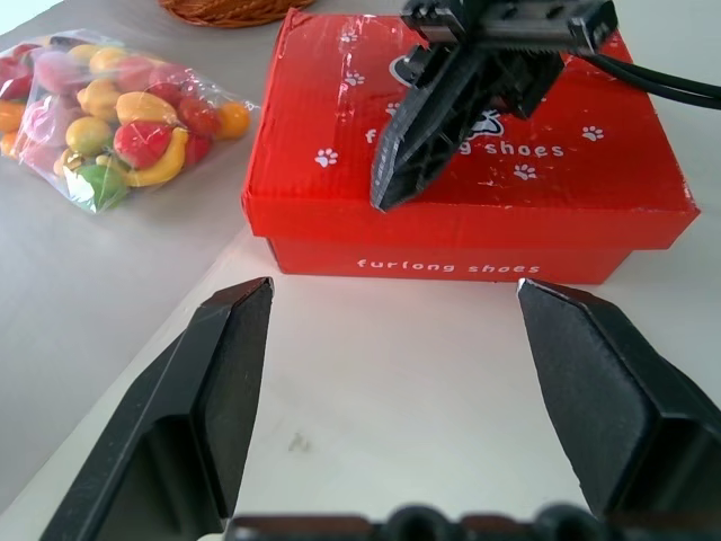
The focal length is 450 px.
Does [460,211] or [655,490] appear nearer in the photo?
[655,490]

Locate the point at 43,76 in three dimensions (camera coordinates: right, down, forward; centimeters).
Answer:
(-21.6, -13.3, 29.5)

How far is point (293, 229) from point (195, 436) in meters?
0.161

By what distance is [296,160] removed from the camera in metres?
0.206

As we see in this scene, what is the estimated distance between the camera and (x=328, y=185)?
0.649 ft

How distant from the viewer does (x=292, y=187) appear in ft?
0.651

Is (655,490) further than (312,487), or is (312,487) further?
(312,487)

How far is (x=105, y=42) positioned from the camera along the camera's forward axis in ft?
1.083

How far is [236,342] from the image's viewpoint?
75mm

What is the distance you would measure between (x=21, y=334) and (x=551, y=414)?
0.967 ft

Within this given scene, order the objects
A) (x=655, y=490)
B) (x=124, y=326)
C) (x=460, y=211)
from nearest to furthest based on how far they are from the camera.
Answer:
(x=655, y=490) < (x=460, y=211) < (x=124, y=326)

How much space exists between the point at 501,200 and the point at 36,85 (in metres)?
0.314

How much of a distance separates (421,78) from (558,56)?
6.0 cm

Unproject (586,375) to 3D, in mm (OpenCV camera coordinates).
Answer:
(38, 18, 74)

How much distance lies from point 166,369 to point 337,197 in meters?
0.139

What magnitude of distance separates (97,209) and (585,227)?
0.273m

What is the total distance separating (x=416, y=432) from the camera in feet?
0.697

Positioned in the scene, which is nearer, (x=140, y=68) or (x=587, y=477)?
(x=587, y=477)

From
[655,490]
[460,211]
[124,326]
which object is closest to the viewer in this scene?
[655,490]

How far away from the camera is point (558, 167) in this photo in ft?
0.663

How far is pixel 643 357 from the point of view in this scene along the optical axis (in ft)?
0.219

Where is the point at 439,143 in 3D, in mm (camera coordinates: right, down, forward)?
(32, -52, 180)

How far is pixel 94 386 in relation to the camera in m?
0.239
